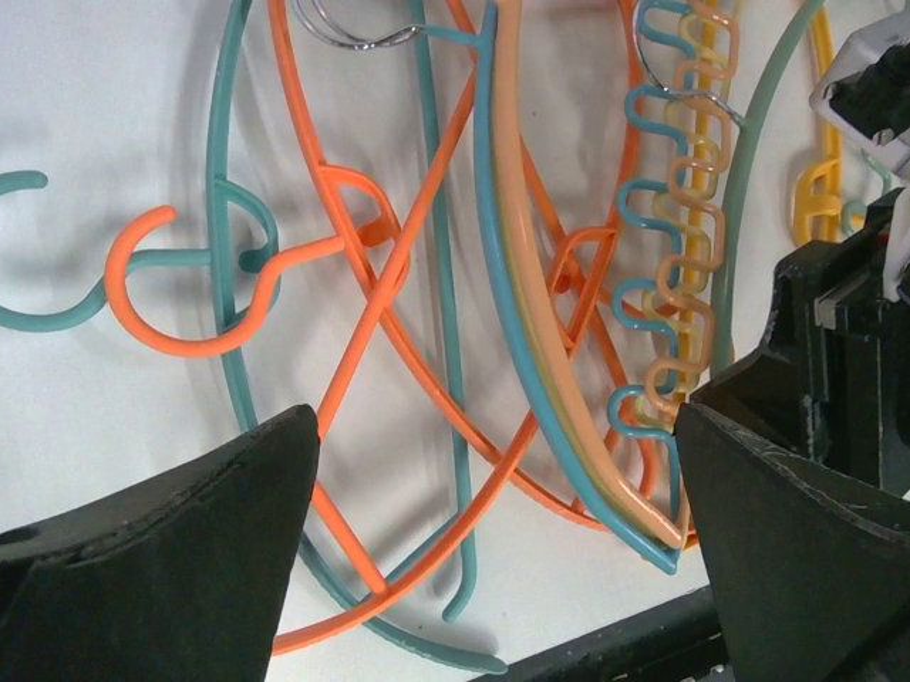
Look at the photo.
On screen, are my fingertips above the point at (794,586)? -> Yes.
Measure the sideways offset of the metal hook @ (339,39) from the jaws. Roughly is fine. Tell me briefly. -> Maybe 0.07 m left.
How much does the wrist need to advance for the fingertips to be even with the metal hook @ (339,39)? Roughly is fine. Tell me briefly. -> About 0.20 m along the axis.
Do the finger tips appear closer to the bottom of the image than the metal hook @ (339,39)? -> Yes.
